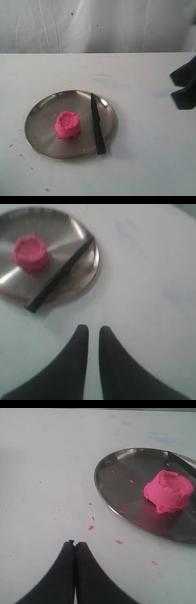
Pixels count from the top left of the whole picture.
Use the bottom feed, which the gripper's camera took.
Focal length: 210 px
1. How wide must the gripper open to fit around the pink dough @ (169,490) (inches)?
2.7 inches
